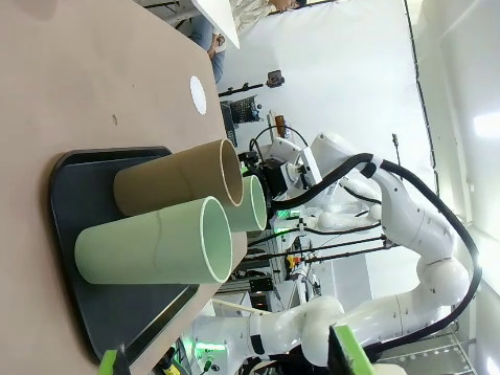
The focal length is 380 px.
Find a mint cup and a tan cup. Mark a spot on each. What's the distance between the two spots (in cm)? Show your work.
Mint cup: pixel (180, 244), depth ~ 33.8 cm
Tan cup: pixel (205, 171), depth ~ 43.1 cm
Gap across the image ~ 7.5 cm
Depth gap = 43.1 - 33.8 = 9.3 cm
Distance = sqrt(gap across the image**2 + depth gap**2) = sqrt(7.5**2 + 9.3**2) = 11.9 cm
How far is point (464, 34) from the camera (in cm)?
293.1
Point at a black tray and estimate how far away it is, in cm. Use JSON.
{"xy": [117, 315], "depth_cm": 44.0}
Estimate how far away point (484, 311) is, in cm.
331.4
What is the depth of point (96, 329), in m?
0.394
